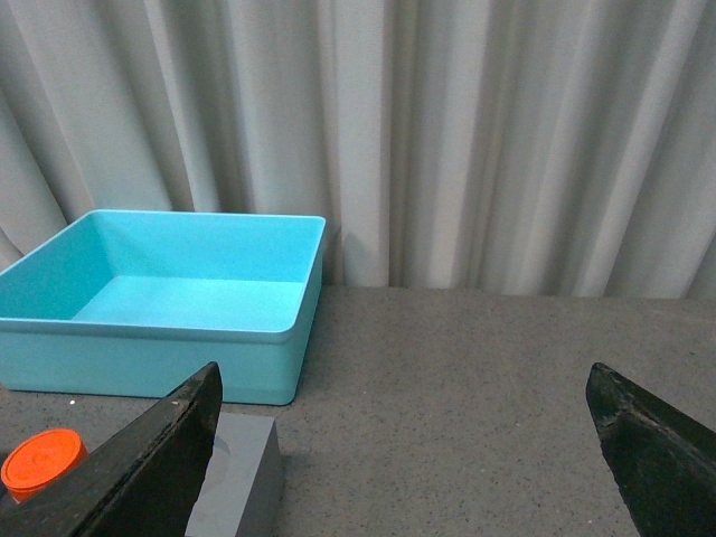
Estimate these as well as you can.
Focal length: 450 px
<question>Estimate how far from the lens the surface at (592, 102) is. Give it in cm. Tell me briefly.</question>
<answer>It's about 49.7 centimetres away.</answer>
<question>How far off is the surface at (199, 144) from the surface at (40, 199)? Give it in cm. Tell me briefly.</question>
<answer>That's roughly 23.4 centimetres.</answer>
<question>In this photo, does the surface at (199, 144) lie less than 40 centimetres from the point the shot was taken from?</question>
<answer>no</answer>
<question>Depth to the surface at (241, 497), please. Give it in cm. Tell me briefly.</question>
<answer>Looks like 27.4 centimetres.</answer>
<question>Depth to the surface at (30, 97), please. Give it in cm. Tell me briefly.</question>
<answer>53.4 centimetres.</answer>
